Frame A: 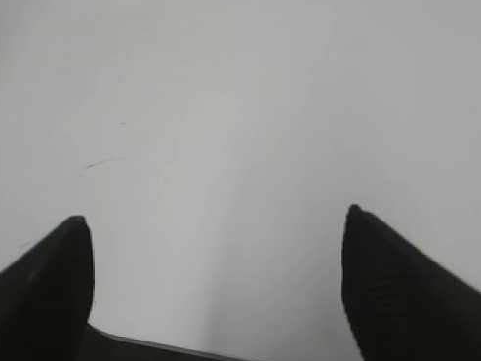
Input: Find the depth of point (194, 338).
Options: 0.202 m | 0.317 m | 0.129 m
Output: 0.317 m
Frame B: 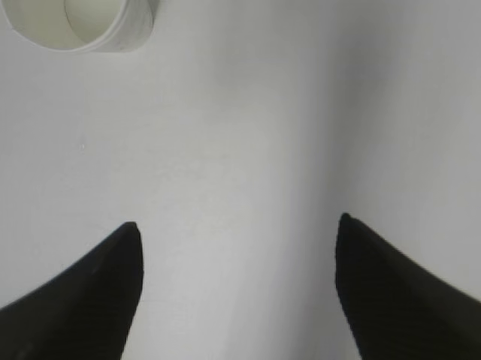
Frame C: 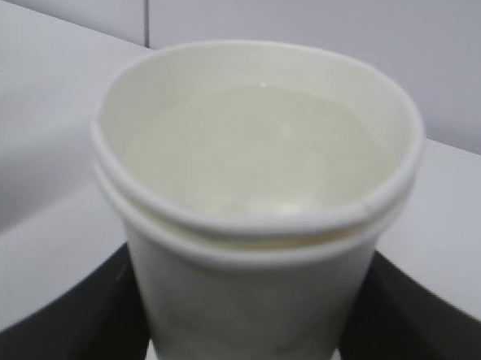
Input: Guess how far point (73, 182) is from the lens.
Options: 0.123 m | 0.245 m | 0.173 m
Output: 0.245 m
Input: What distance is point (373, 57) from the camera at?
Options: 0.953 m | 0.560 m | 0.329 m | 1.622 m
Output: 0.329 m
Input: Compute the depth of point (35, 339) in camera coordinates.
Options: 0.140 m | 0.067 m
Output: 0.067 m
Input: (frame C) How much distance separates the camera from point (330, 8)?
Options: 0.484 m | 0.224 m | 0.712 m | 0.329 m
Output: 0.329 m
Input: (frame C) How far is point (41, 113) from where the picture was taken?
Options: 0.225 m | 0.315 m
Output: 0.315 m
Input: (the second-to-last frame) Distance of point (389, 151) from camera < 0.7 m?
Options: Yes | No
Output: Yes
